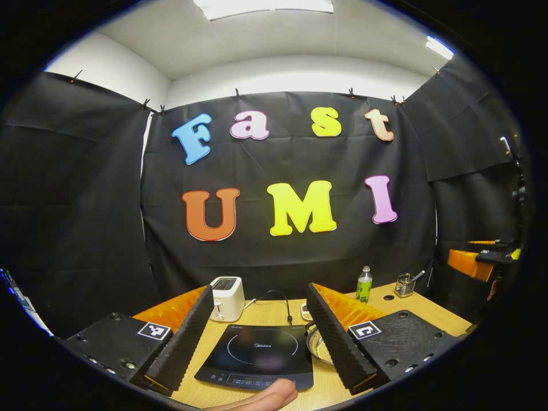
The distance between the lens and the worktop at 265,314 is 619 mm.
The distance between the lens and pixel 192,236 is 869 mm.
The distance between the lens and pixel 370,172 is 892 mm.
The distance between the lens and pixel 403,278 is 595 mm.
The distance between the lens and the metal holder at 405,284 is 540 mm.
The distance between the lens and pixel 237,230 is 888 mm.
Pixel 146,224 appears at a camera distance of 849 mm.
